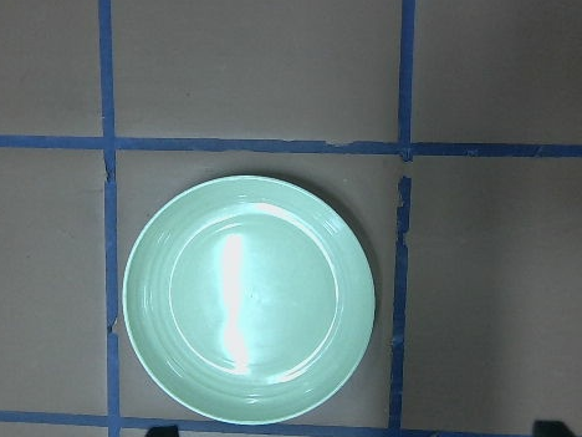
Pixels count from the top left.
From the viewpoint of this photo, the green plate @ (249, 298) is 48.3 cm away.
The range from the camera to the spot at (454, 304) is 47.2 cm.
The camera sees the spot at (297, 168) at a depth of 47.1 cm.
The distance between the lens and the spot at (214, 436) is 50.2 cm.
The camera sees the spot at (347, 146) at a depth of 46.6 cm.
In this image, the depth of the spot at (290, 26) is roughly 46.0 cm.
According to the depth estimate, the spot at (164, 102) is 47.5 cm from the camera.
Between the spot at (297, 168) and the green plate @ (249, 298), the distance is 11.6 cm.
